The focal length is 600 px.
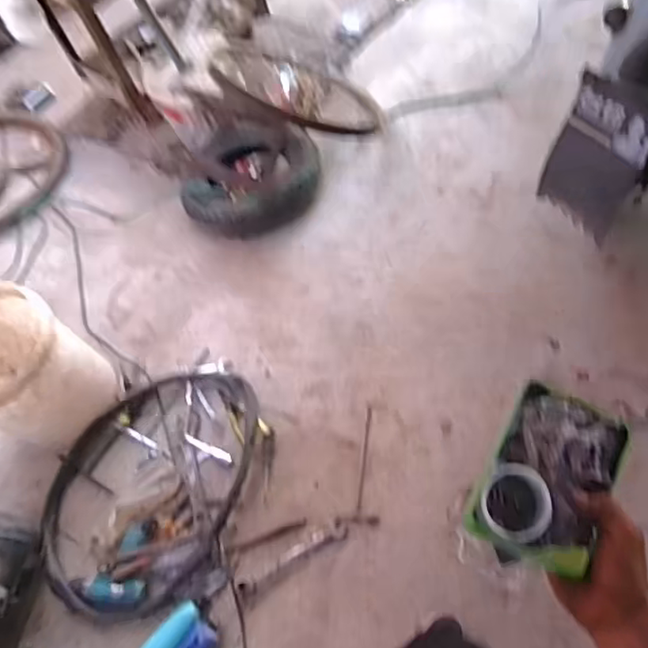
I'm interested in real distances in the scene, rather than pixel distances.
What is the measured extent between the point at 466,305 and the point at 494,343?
133 millimetres

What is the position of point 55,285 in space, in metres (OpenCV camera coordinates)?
(-0.776, -0.110, 1.936)

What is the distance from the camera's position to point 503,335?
1.578 m

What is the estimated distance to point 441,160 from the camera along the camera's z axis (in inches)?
73.11

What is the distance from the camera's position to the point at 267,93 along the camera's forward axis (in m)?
2.081

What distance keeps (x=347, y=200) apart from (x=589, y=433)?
1.413 m

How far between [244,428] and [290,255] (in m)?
0.509

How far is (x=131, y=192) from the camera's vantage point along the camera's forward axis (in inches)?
82.40

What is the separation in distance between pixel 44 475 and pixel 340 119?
1.298 metres

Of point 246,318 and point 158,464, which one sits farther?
point 246,318

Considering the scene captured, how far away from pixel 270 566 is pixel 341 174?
114.9 cm

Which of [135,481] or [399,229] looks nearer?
[135,481]

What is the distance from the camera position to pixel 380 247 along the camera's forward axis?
1.754 m

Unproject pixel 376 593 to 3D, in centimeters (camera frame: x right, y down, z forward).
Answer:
(12.9, 61.8, 135.3)

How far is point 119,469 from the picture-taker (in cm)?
157.6

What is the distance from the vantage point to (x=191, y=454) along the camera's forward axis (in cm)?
153.9

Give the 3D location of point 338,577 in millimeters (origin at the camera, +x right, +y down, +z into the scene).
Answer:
(44, 590, 1379)

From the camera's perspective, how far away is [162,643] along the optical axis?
52.66 inches

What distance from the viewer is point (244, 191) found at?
211.4 centimetres

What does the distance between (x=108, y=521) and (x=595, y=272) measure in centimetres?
137.8

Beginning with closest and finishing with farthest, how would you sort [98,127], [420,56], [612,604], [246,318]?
[612,604] → [246,318] → [420,56] → [98,127]

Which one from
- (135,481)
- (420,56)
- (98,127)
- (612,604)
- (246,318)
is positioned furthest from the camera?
(98,127)

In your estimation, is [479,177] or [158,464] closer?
[158,464]
